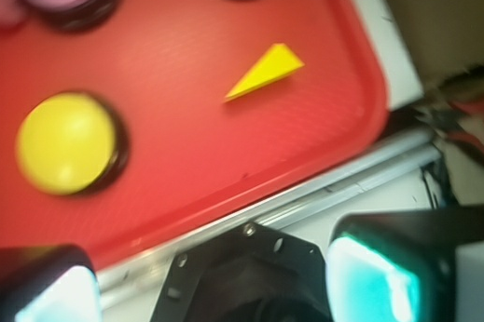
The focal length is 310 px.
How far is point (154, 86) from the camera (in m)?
0.268
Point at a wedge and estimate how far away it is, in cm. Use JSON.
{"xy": [265, 73], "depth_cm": 24.5}
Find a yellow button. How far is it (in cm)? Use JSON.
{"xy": [63, 141], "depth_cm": 22.8}
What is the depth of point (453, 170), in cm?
26.7
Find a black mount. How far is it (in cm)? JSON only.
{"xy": [242, 300], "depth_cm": 19.4}
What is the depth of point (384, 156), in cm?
26.8
